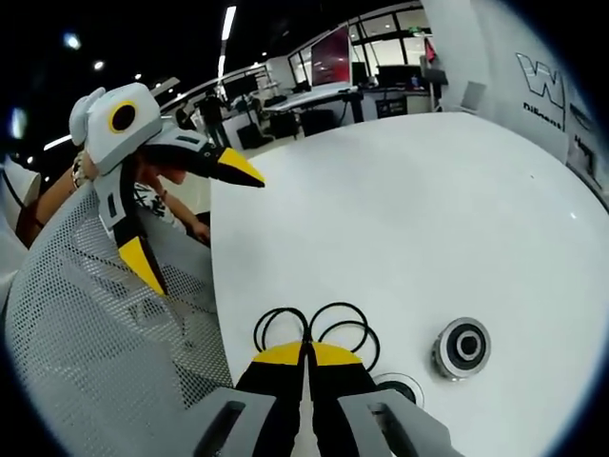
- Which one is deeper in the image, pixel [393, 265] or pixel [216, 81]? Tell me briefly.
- Of the two, pixel [216, 81] and pixel [393, 265], the farther is pixel [216, 81].
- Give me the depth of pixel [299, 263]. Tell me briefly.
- The range from the camera to pixel [299, 263] is 19.0 cm.
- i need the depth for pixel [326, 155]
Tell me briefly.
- The camera sees pixel [326, 155] at a depth of 36.4 cm.
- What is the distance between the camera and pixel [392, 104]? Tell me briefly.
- The range from the camera to pixel [392, 104] is 153.6 cm.
